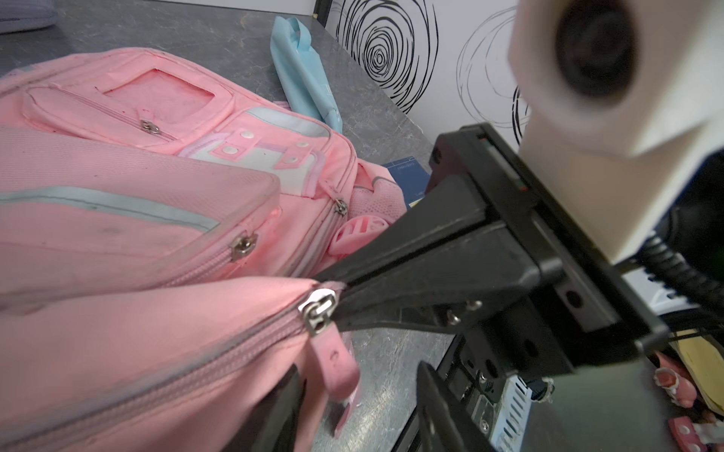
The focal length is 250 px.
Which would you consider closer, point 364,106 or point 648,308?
point 648,308

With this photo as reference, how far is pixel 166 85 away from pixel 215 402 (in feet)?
1.07

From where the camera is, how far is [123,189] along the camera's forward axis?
15.4 cm

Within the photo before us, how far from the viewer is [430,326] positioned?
0.391 ft

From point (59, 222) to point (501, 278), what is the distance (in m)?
0.21

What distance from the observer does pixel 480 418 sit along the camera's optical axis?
0.30m

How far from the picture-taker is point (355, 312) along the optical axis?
0.309ft

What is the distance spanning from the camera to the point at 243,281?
85 millimetres

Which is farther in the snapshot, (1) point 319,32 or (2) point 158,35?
(1) point 319,32

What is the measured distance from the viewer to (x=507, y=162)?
0.346 ft

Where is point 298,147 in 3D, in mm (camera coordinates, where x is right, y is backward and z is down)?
(-66, -272, -82)

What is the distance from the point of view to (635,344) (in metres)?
0.07

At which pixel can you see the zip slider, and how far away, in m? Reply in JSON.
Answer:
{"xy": [319, 309], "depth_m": 0.087}

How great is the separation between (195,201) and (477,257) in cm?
15.4

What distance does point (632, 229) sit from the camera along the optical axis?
7.0cm

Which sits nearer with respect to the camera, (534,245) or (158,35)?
(534,245)

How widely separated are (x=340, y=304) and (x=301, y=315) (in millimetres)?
16

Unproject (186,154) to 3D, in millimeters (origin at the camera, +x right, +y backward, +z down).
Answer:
(-161, -235, -65)
